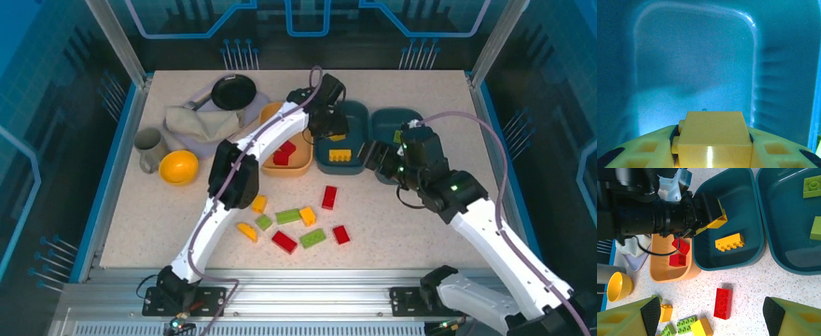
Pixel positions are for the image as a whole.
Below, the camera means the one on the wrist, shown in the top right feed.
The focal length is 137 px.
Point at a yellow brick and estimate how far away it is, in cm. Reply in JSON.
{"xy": [714, 136], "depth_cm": 7.1}
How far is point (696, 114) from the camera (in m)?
0.09
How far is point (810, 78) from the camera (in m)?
0.12
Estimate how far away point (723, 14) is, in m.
0.14
